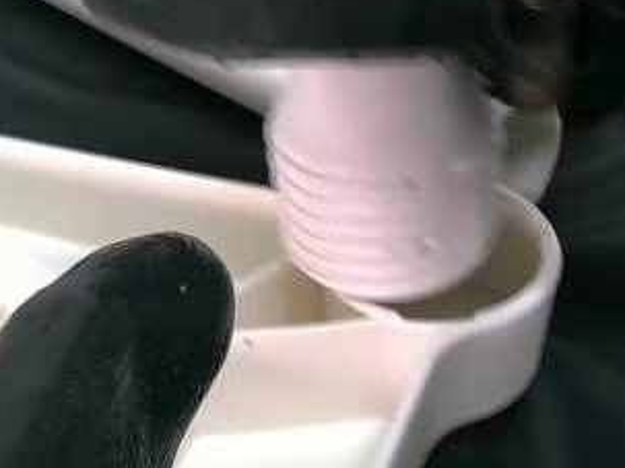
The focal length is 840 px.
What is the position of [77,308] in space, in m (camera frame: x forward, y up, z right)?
(0.076, -0.006, -0.020)

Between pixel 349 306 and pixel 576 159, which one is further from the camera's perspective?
pixel 576 159

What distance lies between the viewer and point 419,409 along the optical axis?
15.7cm

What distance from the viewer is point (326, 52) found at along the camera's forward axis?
0.388 ft

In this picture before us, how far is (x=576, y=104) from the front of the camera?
12.8 centimetres

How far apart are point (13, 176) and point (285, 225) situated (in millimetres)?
90

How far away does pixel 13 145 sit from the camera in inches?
8.86

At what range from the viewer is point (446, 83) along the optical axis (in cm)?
13.9

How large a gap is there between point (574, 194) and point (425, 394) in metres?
0.098

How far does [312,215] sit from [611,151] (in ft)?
0.400

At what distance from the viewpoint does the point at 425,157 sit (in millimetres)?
149

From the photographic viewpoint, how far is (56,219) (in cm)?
22.4

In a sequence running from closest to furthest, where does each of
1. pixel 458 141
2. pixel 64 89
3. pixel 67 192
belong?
pixel 458 141 → pixel 67 192 → pixel 64 89

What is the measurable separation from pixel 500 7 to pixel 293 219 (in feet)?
0.225

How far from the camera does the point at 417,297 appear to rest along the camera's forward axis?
0.168 meters

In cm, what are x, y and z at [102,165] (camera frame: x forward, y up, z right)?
(21.4, 1.7, -5.2)

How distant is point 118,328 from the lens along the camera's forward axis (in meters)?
0.077

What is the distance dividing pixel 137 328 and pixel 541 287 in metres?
0.106

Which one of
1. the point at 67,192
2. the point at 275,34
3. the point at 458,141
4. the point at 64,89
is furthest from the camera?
the point at 64,89

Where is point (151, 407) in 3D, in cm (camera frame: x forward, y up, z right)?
(8.0, -1.6, -1.5)

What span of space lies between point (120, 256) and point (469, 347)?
0.091 m

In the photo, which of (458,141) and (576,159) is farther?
(576,159)

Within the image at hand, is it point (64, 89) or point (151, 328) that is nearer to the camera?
point (151, 328)
